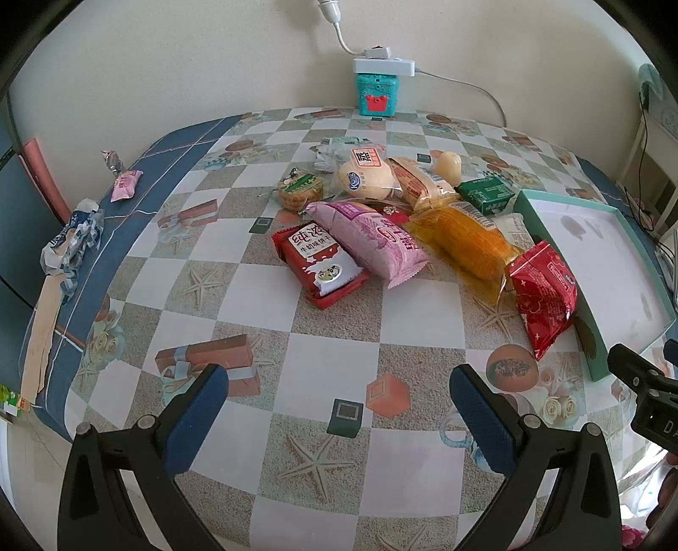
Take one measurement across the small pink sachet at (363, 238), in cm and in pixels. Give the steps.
True span ≈ 4.0 cm
Edges: (349, 253), (384, 217)
Span in the image = √((384 − 349)² + (253 − 217)²) = 50 px
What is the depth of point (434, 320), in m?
0.19
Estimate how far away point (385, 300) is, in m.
0.20
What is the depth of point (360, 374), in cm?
17.2
